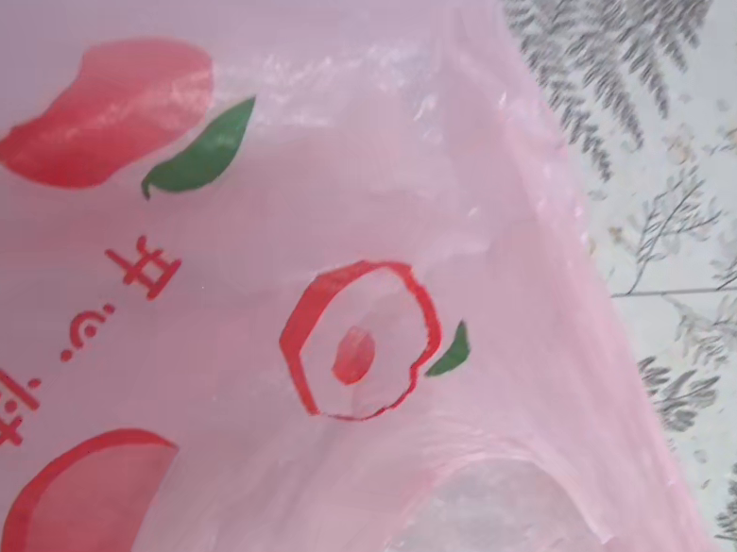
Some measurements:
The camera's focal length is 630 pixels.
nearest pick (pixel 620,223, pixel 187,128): Pixel 187,128
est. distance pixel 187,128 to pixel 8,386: 3 inches
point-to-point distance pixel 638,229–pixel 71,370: 8 inches
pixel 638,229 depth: 9 inches
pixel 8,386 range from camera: 6 inches
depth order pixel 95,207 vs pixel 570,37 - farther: Pixel 570,37
